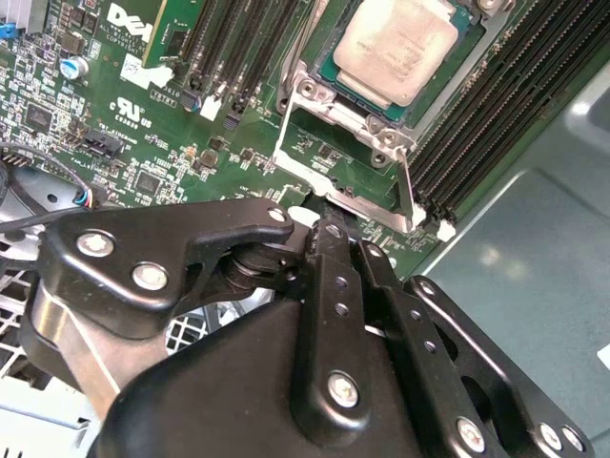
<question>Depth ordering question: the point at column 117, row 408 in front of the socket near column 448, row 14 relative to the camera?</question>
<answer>yes</answer>
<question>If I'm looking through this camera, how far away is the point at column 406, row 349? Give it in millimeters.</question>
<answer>~81mm</answer>
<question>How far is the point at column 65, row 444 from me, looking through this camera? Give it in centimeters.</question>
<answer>~19.0cm</answer>
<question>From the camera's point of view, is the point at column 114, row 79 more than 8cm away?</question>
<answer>yes</answer>
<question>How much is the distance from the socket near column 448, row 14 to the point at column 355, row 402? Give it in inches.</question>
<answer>~6.2in</answer>
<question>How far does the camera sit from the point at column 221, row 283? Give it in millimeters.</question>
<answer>~107mm</answer>
